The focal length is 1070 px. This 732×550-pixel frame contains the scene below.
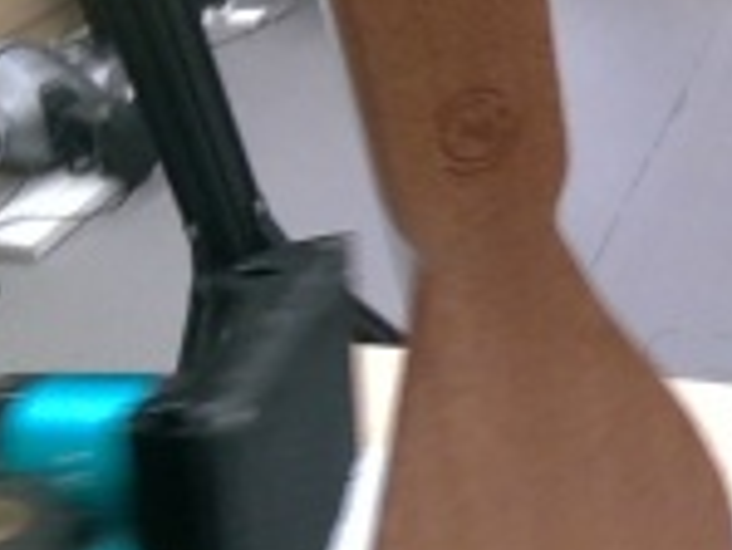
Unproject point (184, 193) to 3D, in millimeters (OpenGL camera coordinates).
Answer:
(-218, 102, -1392)

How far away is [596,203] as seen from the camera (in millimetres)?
1877

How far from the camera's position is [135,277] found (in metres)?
2.052

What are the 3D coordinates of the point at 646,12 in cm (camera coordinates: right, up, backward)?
(68.8, 64.7, -253.9)

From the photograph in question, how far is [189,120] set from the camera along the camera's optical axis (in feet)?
4.359

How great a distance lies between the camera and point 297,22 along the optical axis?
298.9 centimetres

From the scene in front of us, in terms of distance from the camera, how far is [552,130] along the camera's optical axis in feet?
0.439

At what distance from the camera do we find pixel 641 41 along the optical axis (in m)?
2.403

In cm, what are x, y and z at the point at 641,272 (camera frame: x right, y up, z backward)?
(44.5, 0.4, -167.6)

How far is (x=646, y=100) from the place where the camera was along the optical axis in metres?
2.165

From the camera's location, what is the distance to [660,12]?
2.520 m

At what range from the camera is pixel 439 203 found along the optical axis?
0.127m
